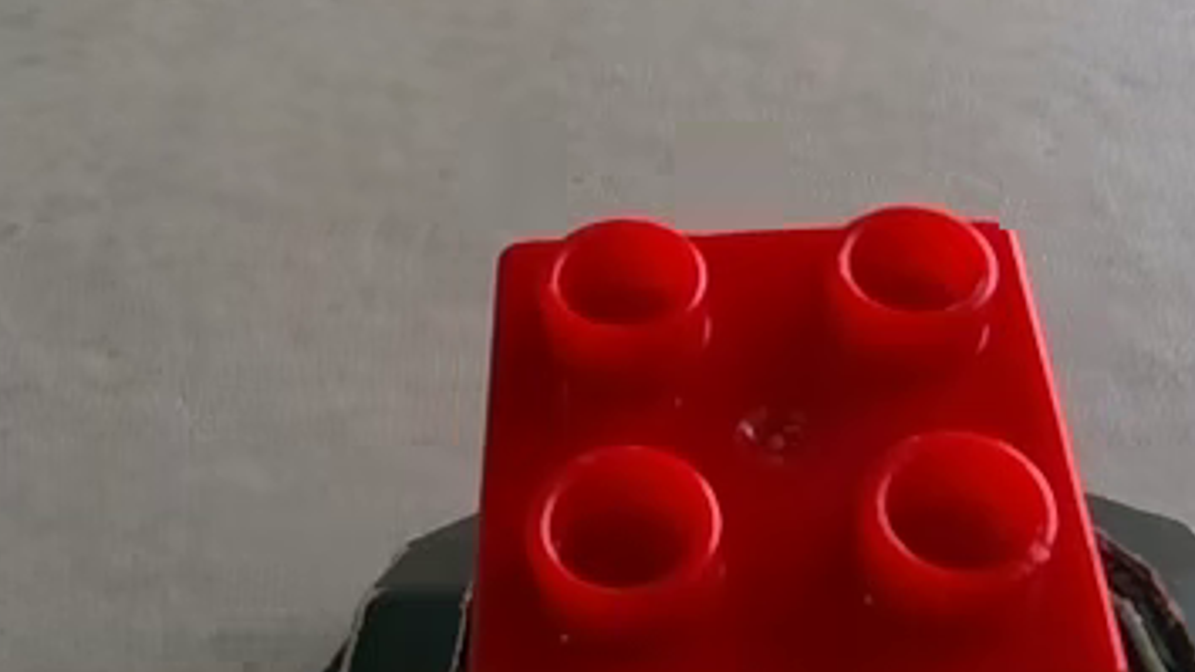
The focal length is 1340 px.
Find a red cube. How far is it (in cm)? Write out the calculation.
Location: (798, 663)
Edges: (476, 592), (1100, 562)
Apparent size = √((1100 - 476)² + (592 - 562)²) = 625 px
Real size ≈ 3.1 cm
Depth = focal length · real size / apparent size = 1340 · 3.1 / 625 = 6.6 cm
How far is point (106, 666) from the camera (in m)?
0.102
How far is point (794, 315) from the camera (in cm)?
7.7
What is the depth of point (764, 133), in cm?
13.6
